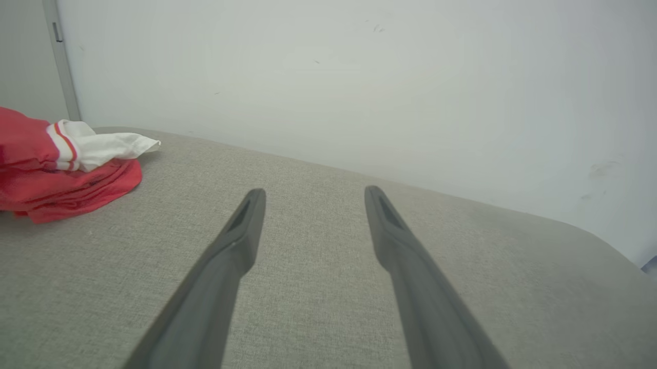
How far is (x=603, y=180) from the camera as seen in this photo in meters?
0.686

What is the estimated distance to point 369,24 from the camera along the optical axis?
50.7 centimetres

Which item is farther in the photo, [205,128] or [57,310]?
[205,128]

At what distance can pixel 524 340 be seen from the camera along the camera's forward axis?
245mm

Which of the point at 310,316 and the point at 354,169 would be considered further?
the point at 354,169

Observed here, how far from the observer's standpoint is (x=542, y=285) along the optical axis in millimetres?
321

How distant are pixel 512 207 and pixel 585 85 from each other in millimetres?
355

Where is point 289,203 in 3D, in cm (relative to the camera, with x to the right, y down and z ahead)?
(-5.1, 3.7, 33.8)

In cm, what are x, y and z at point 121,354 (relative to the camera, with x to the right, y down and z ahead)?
(-14.1, 12.3, 16.2)

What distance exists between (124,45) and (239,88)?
0.845 ft

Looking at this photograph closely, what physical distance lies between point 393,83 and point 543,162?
47.5 cm

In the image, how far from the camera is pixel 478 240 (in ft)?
1.226

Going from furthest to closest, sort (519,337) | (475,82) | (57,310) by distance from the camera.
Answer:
(475,82) → (519,337) → (57,310)

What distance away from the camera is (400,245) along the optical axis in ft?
0.243

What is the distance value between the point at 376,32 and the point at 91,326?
59.7 cm

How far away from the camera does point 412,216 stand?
1.275 feet

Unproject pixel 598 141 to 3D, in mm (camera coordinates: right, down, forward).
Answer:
(717, -91, 627)

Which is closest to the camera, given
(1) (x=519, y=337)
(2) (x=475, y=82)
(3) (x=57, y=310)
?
(3) (x=57, y=310)

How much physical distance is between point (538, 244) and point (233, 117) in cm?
66.5

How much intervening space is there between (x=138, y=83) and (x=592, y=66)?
1.043 m

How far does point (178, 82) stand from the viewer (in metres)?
0.562

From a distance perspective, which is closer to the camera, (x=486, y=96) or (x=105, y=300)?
(x=105, y=300)

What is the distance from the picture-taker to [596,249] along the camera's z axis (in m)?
0.469
